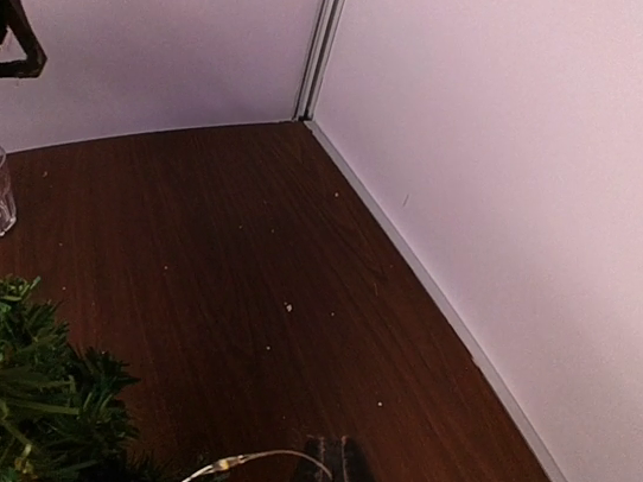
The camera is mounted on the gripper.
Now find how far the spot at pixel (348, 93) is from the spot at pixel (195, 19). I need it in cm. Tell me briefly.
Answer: Just about 27.6 cm.
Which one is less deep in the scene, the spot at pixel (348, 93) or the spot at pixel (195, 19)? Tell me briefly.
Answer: The spot at pixel (195, 19), by the look of it.
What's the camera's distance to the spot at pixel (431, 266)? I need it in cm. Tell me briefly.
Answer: 52.6 cm from the camera.
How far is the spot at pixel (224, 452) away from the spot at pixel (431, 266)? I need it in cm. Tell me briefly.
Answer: 35.2 cm
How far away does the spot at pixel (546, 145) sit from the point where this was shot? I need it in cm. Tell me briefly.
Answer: That's 34.9 cm.
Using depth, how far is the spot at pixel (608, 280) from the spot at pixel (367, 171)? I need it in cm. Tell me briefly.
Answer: Roughly 39.6 cm in a straight line.
